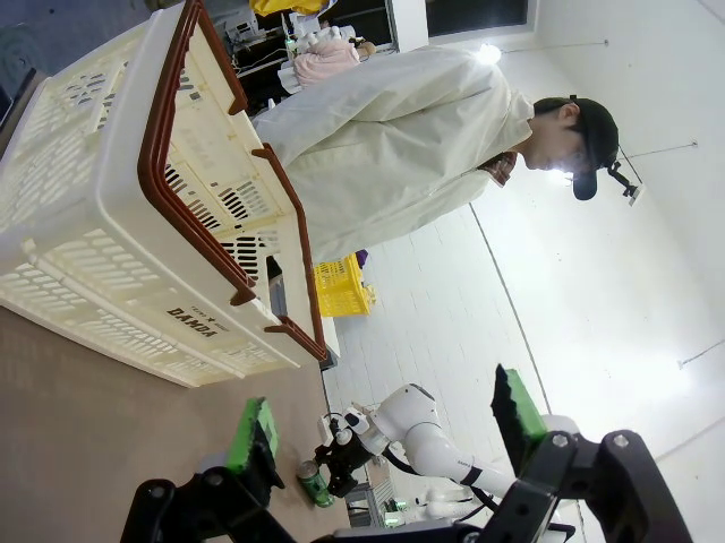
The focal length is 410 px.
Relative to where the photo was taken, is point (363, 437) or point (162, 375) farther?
point (363, 437)

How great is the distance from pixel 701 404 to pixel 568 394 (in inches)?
75.21

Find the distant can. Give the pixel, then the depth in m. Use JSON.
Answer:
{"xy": [312, 482], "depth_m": 0.840}

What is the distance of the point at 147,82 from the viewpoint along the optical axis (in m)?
0.238

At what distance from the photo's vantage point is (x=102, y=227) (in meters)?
0.208

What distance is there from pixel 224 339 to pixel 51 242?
22.2 centimetres

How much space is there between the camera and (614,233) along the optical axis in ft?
15.228

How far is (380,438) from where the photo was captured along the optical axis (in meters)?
0.844

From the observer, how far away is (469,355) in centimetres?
455.8

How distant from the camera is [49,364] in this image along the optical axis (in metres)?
0.289

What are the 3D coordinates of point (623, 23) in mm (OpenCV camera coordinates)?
(3458, -3404, 3877)

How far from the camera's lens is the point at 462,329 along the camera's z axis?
4.679 meters

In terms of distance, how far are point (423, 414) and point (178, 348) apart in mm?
589

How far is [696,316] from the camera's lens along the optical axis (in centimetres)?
397.1

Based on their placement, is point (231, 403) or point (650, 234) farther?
point (650, 234)

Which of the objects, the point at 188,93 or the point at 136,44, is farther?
the point at 188,93

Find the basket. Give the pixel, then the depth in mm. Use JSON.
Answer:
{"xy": [101, 243], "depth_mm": 227}

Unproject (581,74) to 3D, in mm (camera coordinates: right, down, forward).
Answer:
(3356, -3155, 5130)

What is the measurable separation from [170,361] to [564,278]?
4973mm
